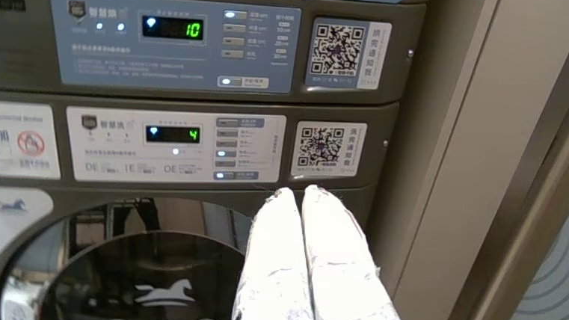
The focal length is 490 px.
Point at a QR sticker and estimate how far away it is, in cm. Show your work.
Position in the image: (339, 40)
Edge pixels: (335, 76), (340, 24)
Span in pixels = √((340 - 335)² + (76 - 24)²) = 52 px
Physical span ≈ 6.2 cm
Distance from the camera = focal length · physical span / span in pixels = 490 · 6.2 / 52 = 58.4 cm
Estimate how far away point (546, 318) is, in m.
0.808
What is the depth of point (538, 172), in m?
0.730
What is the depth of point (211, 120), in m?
0.630
